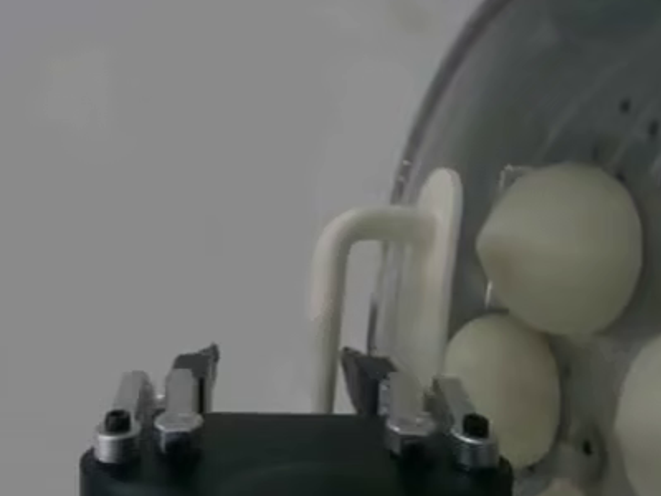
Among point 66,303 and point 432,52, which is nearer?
point 66,303

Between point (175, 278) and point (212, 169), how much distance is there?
0.114 metres

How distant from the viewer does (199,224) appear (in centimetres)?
51.8

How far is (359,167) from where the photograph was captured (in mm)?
587

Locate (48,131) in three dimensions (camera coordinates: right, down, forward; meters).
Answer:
(-0.262, -0.108, 0.475)

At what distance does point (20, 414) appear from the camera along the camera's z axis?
0.450 metres

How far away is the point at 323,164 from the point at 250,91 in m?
0.108

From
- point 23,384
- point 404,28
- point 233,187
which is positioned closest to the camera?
point 23,384

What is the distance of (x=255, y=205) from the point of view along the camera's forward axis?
1.787 feet

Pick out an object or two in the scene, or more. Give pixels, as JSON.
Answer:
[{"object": "white looped handle", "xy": [366, 278]}]

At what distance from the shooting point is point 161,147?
510 millimetres

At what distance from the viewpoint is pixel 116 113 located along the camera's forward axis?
1.630ft

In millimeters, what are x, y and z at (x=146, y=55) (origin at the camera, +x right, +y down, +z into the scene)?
(-181, -190, 513)

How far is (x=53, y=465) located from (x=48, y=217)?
0.221 meters

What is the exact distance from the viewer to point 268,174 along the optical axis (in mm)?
555

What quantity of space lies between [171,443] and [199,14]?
51.0cm

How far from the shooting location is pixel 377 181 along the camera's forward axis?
591mm

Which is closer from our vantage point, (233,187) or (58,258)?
(58,258)
